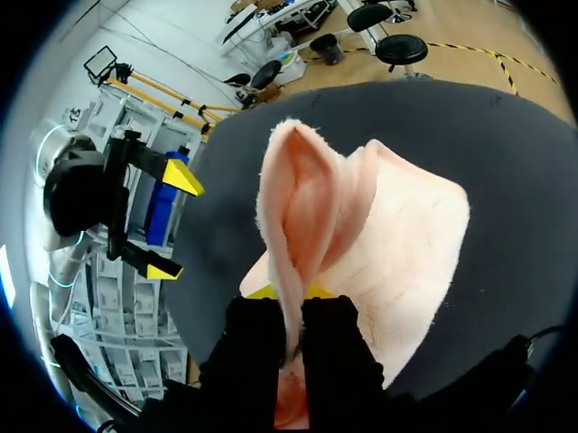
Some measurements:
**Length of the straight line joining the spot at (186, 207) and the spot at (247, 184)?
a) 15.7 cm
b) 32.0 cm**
b

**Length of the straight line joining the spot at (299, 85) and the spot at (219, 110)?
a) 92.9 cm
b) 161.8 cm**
a

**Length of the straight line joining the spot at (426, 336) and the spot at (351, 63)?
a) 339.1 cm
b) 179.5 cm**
b

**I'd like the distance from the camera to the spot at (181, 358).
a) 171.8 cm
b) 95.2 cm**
a

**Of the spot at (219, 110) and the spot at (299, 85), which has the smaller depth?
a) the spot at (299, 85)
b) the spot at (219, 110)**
a

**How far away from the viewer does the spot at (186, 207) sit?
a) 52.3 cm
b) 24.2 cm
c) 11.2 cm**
a

